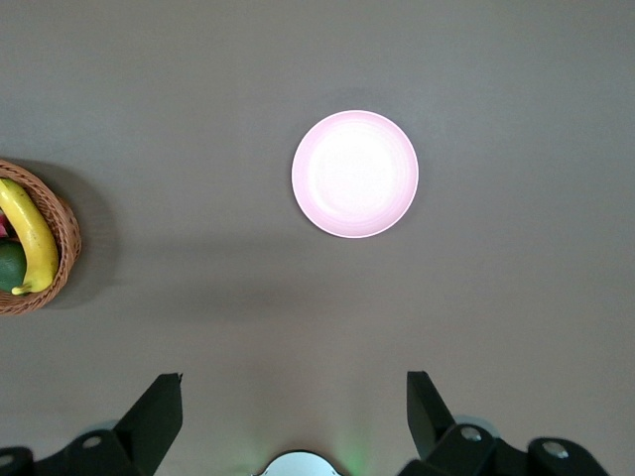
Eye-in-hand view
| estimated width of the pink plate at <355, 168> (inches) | 7.8 |
